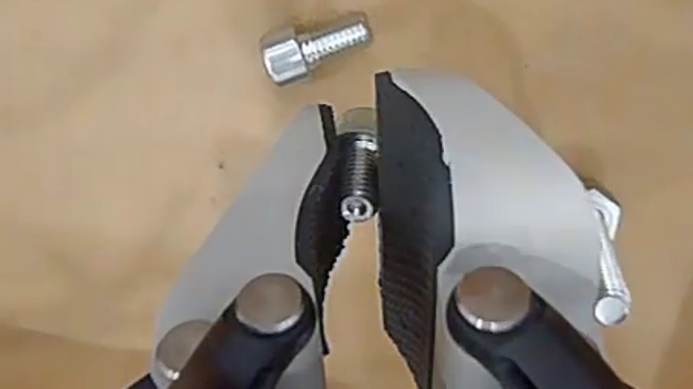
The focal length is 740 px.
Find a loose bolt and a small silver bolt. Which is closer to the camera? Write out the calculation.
Loose bolt: pixel (315, 51), depth ≈ 14.7 cm
Small silver bolt: pixel (354, 166), depth ≈ 12.4 cm
Depths: 12.4 < 14.7
Closer: small silver bolt
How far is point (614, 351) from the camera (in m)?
0.177
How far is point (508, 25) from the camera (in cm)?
15.0
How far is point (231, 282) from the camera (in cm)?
9.4
